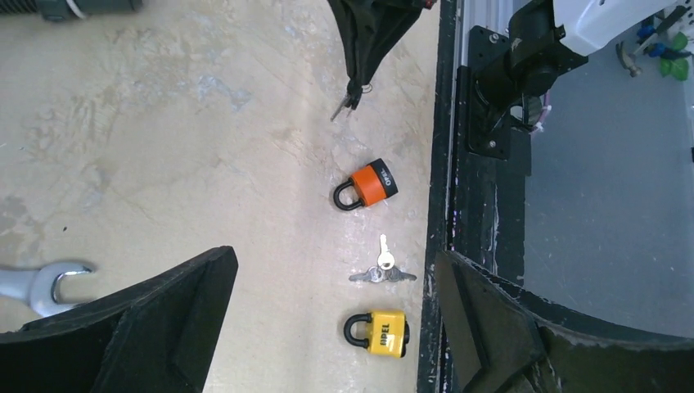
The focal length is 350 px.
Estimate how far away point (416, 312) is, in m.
0.416
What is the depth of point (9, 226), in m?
0.302
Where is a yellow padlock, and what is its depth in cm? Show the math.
Pixel: (386, 340)
Opposite edges: (343, 329), (409, 335)
Size in the image = √((409 - 343)² + (335 - 329)²) = 66 px
Real size ≈ 7.1 cm
Distance from the camera = focal length · real size / size in the image = 350 · 7.1 / 66 = 37.7 cm
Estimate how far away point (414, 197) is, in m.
0.444
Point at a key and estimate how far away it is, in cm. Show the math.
Pixel: (386, 259)
Opposite edges: (385, 236), (385, 269)
Size in the image = 269 - 236 = 33 px
Real size ≈ 3.9 cm
Distance from the camera = focal length · real size / size in the image = 350 · 3.9 / 33 = 41.4 cm
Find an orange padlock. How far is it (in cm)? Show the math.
Pixel: (371, 182)
Opposite edges: (334, 202), (391, 174)
Size in the image = √((391 - 334)² + (202 - 174)²) = 64 px
Real size ≈ 7.3 cm
Distance from the camera = focal length · real size / size in the image = 350 · 7.3 / 64 = 39.9 cm
